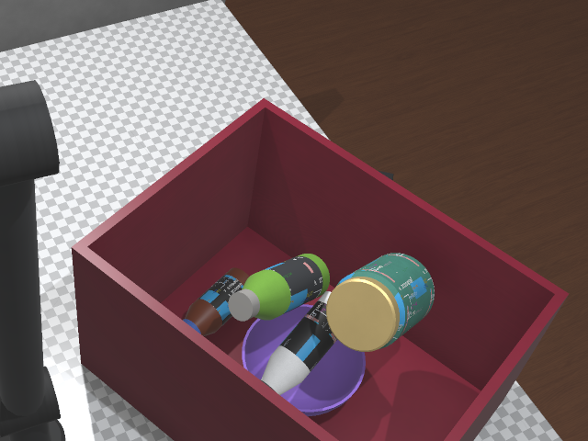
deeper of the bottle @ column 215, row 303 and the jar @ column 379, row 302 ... The bottle.
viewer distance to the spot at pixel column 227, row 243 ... 121.9 centimetres.
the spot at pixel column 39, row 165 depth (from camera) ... 50.7 centimetres.
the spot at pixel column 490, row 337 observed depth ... 106.2 centimetres.
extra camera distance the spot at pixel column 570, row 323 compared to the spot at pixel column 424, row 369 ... 87.7 centimetres.
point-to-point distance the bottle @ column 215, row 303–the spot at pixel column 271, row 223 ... 14.9 centimetres.
